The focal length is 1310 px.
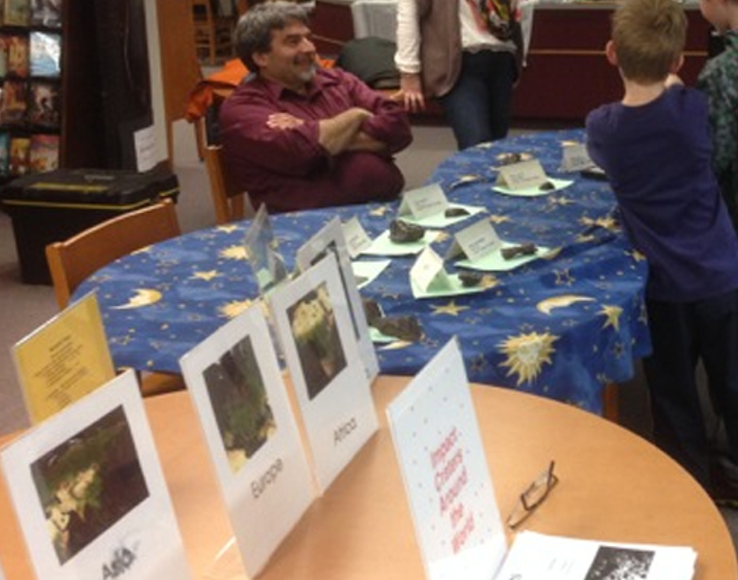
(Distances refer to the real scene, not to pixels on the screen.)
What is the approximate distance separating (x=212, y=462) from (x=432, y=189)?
1787mm

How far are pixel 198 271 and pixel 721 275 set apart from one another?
109 cm

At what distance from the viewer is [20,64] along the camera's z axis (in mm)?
6445

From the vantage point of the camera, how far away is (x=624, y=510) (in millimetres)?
1583

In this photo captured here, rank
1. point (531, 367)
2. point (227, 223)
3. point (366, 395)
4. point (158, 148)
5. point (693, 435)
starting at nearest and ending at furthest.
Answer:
point (366, 395) → point (531, 367) → point (693, 435) → point (227, 223) → point (158, 148)

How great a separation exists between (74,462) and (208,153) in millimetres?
2437

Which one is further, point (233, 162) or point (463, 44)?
point (463, 44)

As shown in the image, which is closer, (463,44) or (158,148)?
(463,44)

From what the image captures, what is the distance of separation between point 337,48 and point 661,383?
19.8 ft

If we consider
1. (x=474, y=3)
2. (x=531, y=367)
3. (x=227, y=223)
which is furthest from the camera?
(x=474, y=3)

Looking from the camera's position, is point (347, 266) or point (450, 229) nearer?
point (347, 266)

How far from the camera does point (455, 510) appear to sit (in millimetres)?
1347

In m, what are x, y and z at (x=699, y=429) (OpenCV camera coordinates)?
(0.74, 0.31, 2.94)

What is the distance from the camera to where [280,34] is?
145 inches

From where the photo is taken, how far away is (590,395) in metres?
2.31

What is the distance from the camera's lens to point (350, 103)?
387 centimetres

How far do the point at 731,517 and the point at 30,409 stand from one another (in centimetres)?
210

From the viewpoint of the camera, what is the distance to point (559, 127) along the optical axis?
7913mm

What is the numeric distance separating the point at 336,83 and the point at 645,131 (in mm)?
1424

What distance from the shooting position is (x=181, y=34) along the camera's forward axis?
7.19 metres

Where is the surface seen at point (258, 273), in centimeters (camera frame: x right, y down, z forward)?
(-16, -2, 187)

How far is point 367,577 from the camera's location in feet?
4.89

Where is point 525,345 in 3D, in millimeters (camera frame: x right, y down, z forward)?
(263, 92, 2194)
